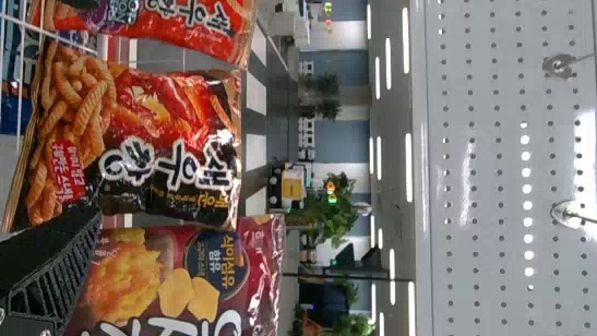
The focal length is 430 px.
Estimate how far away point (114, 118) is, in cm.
37.1
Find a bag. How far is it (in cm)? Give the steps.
Pixel: (126, 140)
Opposite edges: (26, 134), (239, 162)
Size in the image = sqrt((239 - 26)**2 + (162 - 134)**2) = 215 px
Actual size ~ 19.8 cm
Distance from the camera = focal length * actual size / size in the image = 430 * 19.8 / 215 = 39.6 cm
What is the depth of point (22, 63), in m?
0.438
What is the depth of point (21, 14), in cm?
45.0
